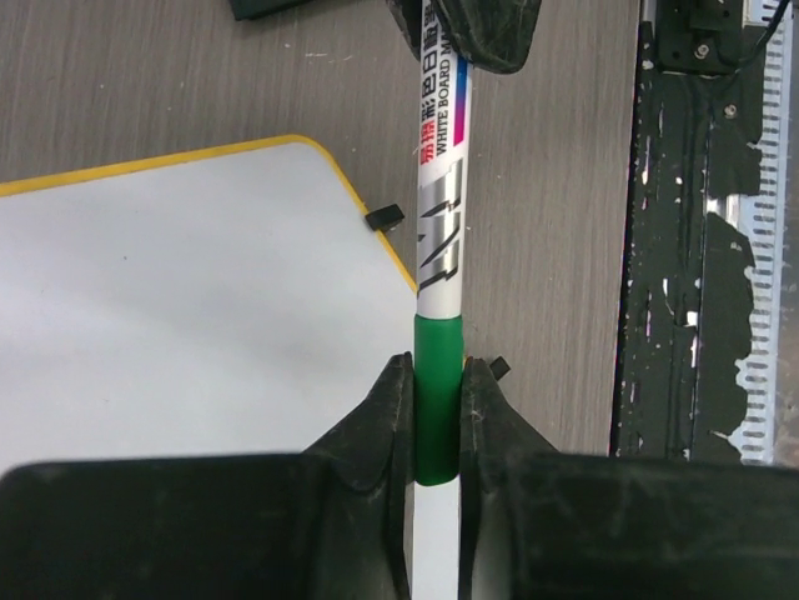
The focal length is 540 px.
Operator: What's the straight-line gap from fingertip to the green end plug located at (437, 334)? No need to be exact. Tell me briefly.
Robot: roughly 3 cm
